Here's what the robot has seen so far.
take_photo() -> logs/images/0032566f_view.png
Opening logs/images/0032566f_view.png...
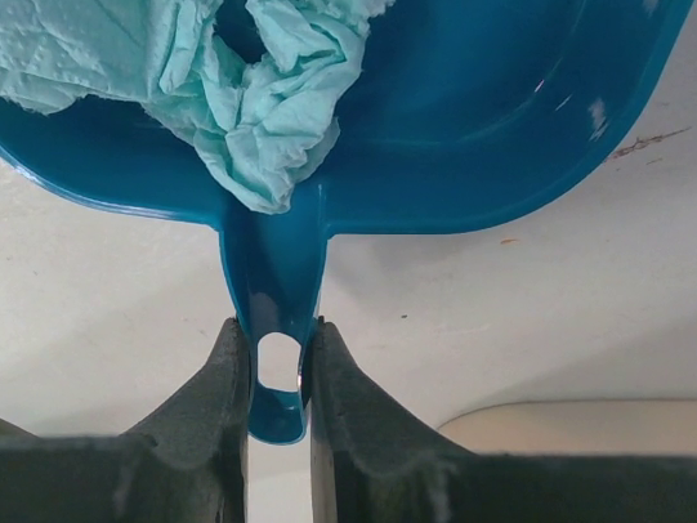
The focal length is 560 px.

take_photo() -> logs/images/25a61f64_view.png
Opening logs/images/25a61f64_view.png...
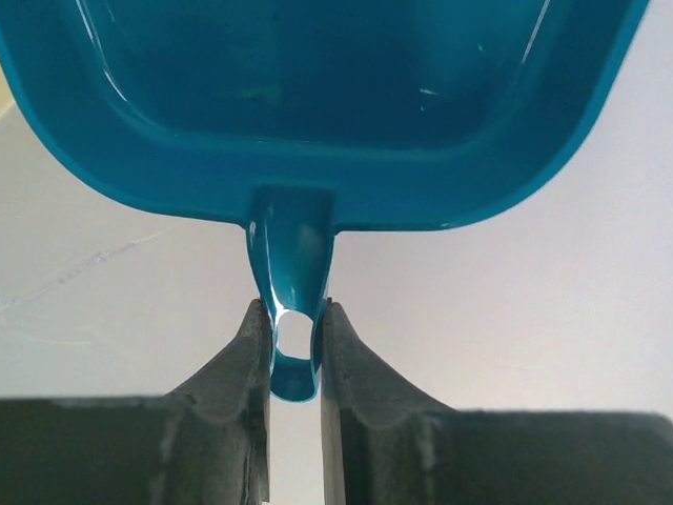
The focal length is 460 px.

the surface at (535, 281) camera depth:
22.9 cm
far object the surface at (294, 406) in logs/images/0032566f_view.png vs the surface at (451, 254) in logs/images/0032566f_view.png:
the surface at (451, 254) in logs/images/0032566f_view.png
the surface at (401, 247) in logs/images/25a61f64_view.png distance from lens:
23.1 cm
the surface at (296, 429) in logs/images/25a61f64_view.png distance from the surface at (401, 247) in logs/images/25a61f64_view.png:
11.7 cm
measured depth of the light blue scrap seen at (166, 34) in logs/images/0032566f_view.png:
8.7 cm
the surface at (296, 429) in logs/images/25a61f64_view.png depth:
25.2 cm
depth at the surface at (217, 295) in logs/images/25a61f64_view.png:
23.9 cm
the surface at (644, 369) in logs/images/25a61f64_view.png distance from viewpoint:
23.9 cm
